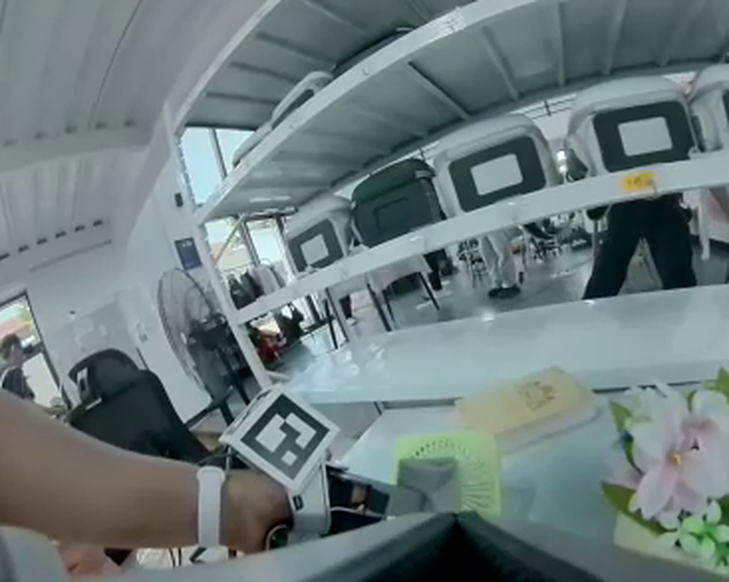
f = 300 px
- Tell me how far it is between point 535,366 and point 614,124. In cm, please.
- 62.6 cm
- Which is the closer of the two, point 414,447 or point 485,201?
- point 414,447
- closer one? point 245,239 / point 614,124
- point 614,124
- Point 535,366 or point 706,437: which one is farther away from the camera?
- point 535,366
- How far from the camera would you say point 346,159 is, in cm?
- 128.8 cm
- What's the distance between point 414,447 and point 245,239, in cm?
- 497.5 cm
